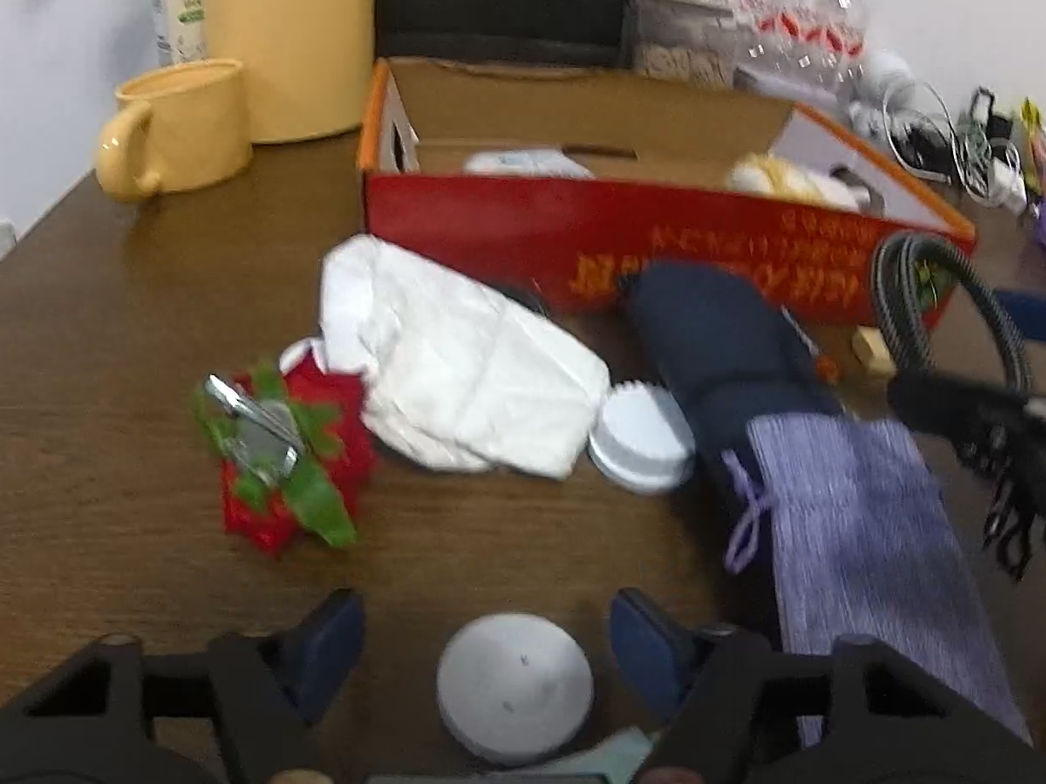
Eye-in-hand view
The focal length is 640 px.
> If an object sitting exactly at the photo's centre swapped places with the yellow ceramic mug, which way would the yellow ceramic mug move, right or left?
right
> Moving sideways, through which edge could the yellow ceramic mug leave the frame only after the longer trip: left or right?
right
